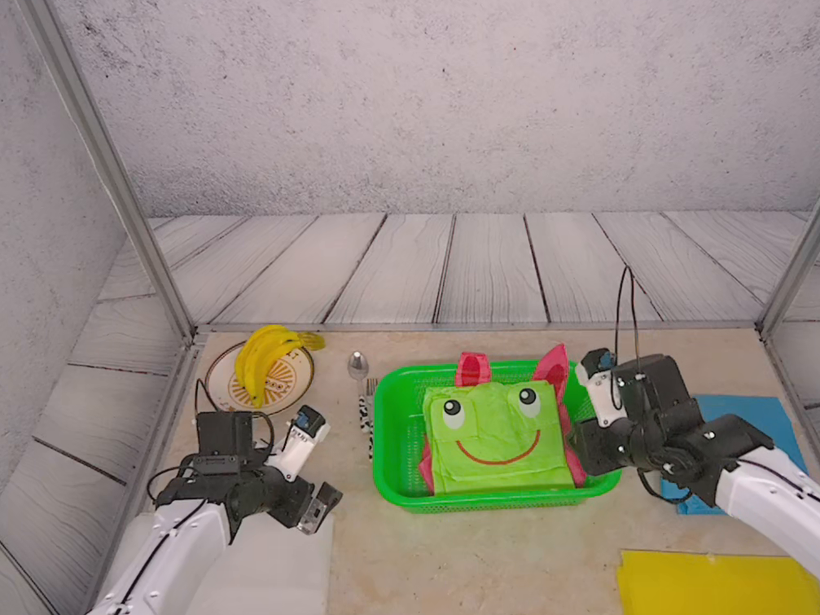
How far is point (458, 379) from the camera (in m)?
1.05
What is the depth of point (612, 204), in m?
1.07
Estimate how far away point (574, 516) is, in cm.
97.1
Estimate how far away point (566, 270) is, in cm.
117.7
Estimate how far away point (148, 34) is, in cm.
85.4
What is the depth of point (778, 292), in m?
1.19
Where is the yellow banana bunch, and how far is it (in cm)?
(265, 344), 112.3 cm
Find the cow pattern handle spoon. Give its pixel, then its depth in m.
(359, 366), 1.159 m
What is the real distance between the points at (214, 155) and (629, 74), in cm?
65.3
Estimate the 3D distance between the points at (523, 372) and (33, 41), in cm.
85.0
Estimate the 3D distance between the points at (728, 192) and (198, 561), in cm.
98.5
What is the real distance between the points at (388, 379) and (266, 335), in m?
0.27
